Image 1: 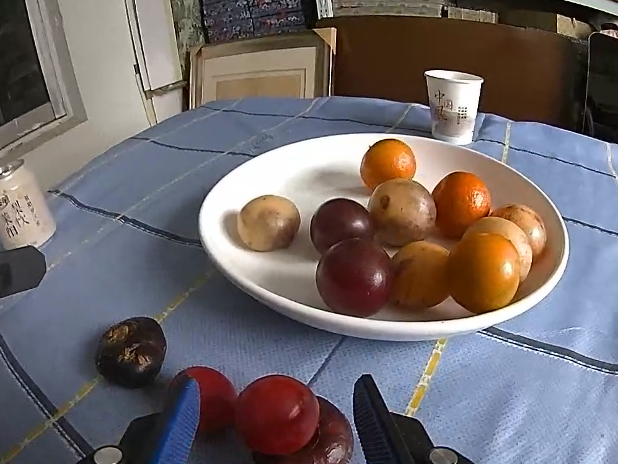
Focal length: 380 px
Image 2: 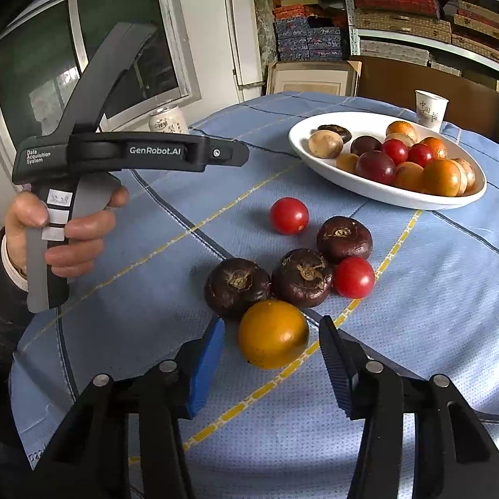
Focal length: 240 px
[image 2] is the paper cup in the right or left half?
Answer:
right
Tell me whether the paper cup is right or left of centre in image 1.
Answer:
right
